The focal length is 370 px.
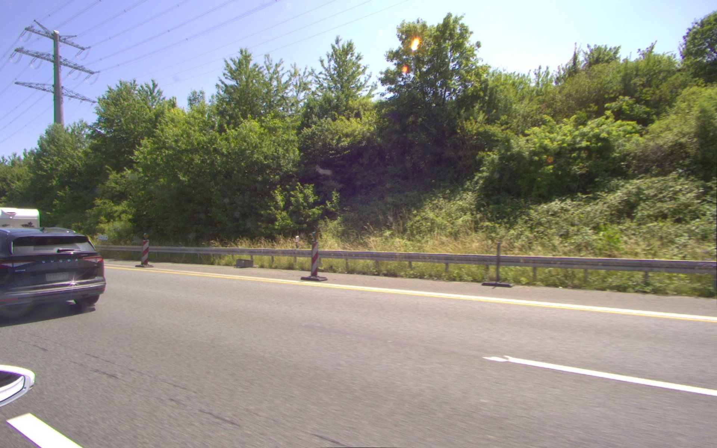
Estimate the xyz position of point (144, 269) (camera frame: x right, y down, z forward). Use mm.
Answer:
(-8891, 1531, 15200)

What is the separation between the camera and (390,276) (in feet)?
42.7

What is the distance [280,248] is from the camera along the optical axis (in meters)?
16.8

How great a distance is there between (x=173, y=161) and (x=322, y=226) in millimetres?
13967

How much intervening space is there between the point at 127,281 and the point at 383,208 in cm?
1166

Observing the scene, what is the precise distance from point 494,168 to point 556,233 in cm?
427

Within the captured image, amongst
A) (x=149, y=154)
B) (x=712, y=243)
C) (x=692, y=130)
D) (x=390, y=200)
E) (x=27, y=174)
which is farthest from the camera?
(x=27, y=174)

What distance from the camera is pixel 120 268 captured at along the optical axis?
15382 mm

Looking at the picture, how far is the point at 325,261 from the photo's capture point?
15304 mm

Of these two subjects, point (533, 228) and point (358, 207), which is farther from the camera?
point (358, 207)

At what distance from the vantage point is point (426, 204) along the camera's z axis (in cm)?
1786

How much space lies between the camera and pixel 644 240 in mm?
11655

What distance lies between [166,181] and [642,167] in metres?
25.6

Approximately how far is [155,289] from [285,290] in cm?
357

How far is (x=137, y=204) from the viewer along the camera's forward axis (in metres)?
26.4

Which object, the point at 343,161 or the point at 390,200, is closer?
the point at 390,200

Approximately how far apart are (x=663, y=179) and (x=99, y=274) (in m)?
17.2

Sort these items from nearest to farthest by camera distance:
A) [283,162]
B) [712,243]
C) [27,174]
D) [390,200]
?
[712,243] < [390,200] < [283,162] < [27,174]

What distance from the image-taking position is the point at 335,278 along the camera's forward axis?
12.2 meters

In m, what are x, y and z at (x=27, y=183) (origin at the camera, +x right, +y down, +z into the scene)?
(-45.81, -6.27, 50.61)

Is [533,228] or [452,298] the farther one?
[533,228]

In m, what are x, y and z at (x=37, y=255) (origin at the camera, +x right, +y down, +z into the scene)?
(-5.44, 0.40, 6.20)

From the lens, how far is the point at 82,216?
32.2m
